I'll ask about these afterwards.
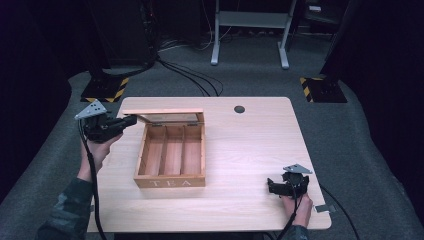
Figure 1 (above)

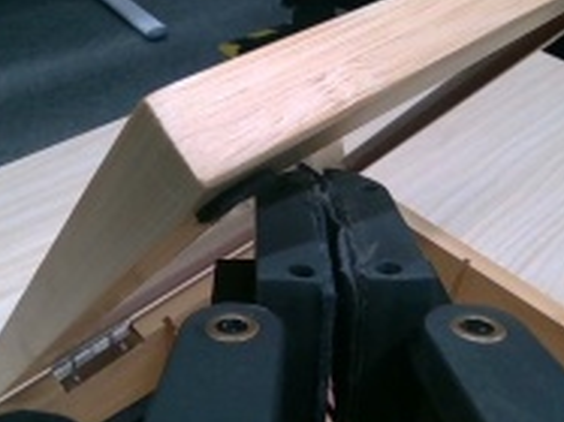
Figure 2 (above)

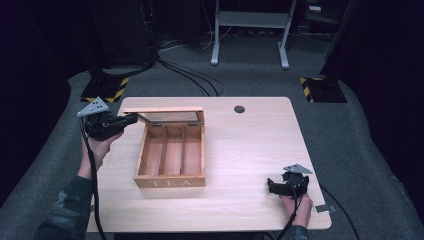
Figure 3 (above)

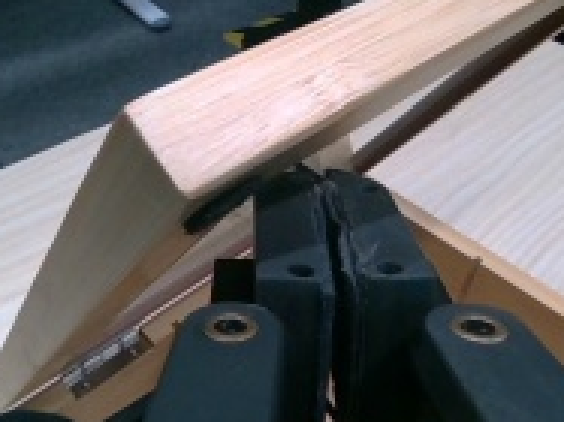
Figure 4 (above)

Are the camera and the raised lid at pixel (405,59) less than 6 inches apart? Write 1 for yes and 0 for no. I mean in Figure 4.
1
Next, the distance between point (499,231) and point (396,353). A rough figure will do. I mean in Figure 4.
16 inches
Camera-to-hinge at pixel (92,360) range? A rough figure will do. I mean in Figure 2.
11 inches
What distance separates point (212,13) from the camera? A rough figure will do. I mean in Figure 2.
84 inches
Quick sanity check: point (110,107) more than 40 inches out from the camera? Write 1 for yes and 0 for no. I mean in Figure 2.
1
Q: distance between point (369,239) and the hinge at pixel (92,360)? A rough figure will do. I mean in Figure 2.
8 inches
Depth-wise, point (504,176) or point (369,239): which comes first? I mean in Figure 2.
point (369,239)
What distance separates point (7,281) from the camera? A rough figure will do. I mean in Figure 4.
16 inches
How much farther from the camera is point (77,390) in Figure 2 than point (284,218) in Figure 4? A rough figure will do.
7 inches
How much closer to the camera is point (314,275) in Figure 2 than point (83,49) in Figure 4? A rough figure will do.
69 inches
